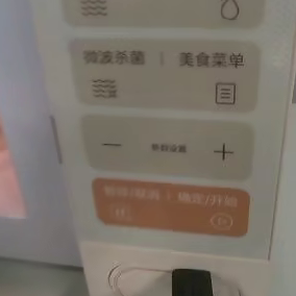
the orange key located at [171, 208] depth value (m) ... 0.153
